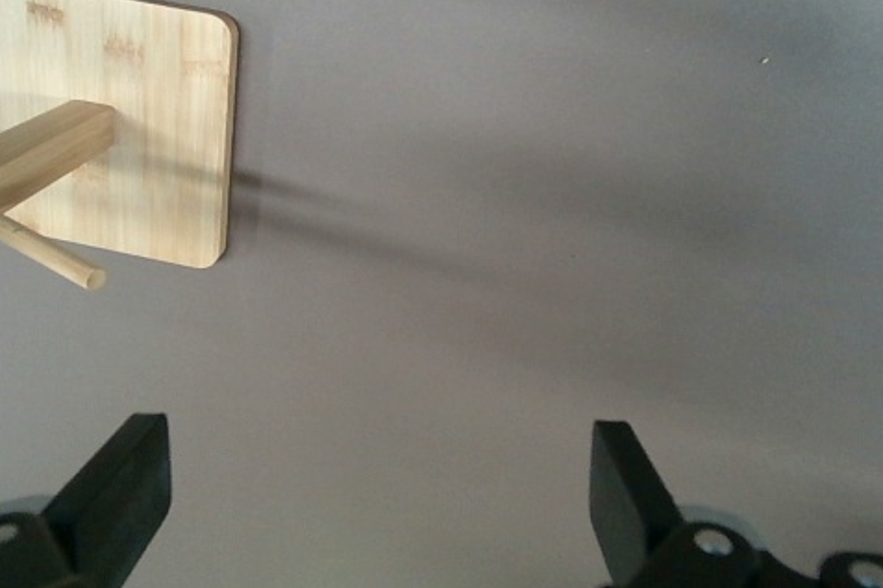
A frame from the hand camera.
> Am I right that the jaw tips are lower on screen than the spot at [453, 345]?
yes
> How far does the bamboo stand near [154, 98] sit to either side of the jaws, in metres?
left 0.145 m
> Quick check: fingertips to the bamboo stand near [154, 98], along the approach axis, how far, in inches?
10.0 in
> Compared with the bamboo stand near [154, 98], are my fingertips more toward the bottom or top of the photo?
bottom
